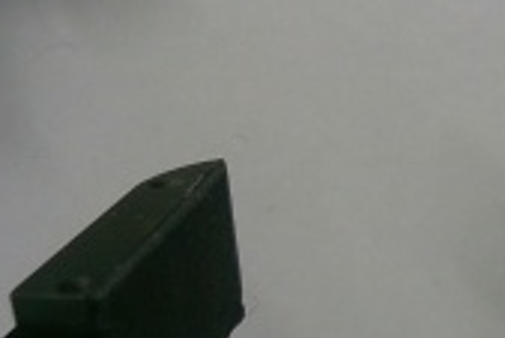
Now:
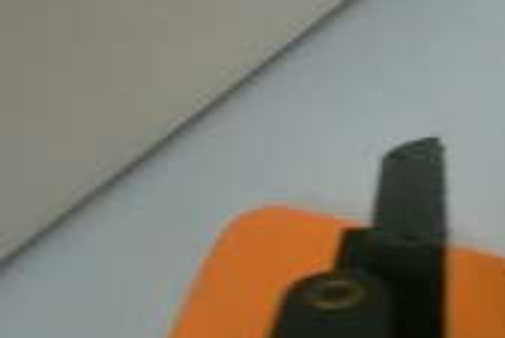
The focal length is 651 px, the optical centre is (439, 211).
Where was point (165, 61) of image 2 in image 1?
out of view
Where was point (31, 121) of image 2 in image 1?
out of view
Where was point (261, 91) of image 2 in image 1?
out of view
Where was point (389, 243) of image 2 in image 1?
on the gripper
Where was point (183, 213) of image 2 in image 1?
out of view
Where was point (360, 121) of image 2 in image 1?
out of view
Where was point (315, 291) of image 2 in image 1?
on the gripper
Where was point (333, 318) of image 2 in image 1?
on the gripper
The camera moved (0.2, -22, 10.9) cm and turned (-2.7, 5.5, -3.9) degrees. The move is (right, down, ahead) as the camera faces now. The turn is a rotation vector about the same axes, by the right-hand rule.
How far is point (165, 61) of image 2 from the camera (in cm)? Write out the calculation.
Same point in image 1: out of view, so can't triangulate
Depth by eye ≈ 16.7 cm
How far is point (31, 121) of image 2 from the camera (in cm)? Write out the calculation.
Same point in image 1: out of view, so can't triangulate
Depth by eye ≈ 15.3 cm
